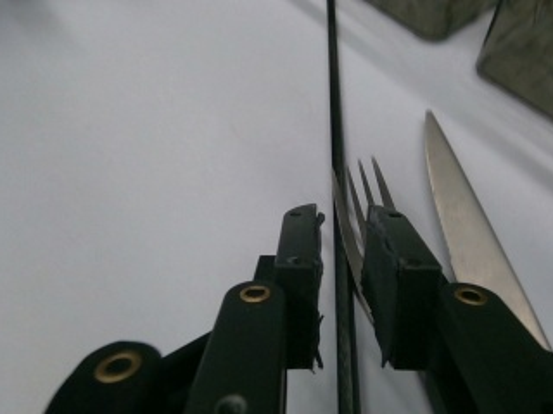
**Question:** What depth does the camera see the knife @ [457, 197] at? I need it in cm. A rough figure will do. Digits only.
**Answer:** 14

**Question:** How much distance separates the camera from the fork @ [355, 197]? I need it in cm. A rough figure will do. Digits only.
**Answer:** 15

**Question:** Does the gap between the lens and the chopstick @ [334, 104] exceed 30 cm? (yes/no)
**Answer:** No.

**Question:** Say whether point [488, 42] sits closer to the lens than point [47, 157] does. (yes/no)
**Answer:** Yes.

**Question:** I wonder if point [185, 66] is further away from the camera than point [353, 371]. (yes/no)
**Answer:** Yes.

